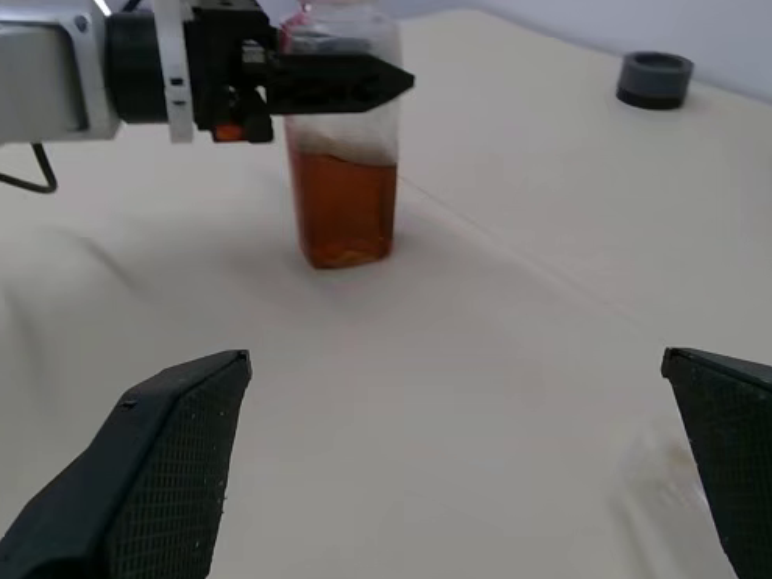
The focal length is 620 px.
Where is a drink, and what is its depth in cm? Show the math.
Position in the image: (343, 198)
Edge pixels: (297, 208), (393, 208)
Apparent size = 393 - 297 = 96 px
True size: about 5.6 cm
Distance = focal length * true size / apparent size = 620 * 5.6 / 96 = 36.2 cm
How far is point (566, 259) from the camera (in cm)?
37.8
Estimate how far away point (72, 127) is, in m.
0.27
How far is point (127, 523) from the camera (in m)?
0.06
